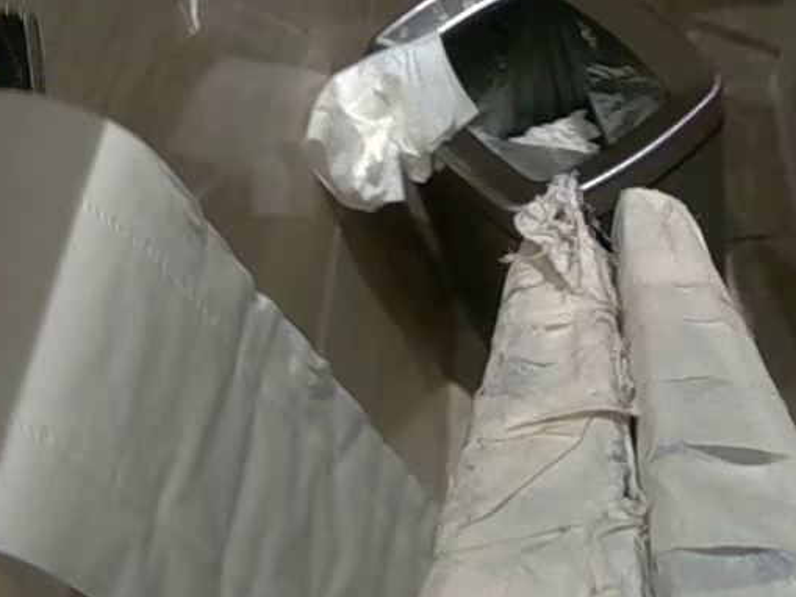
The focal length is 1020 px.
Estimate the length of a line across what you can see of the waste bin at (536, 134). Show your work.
True size ≈ 18.6 cm
Edge pixels: (437, 164), (720, 79)
Apparent size = √((720 - 437)² + (164 - 79)²) = 295 px
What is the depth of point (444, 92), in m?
0.636
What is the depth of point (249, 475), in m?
0.276
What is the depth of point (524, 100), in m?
0.813
